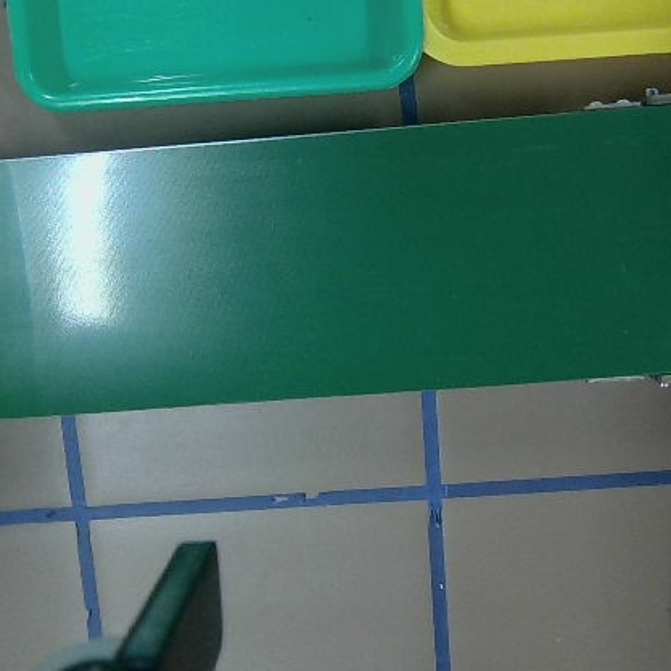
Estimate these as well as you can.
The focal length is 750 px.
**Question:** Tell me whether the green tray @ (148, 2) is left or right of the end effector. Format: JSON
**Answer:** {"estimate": "left"}

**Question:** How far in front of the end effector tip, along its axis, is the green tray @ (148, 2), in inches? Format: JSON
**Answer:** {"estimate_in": 13.1}

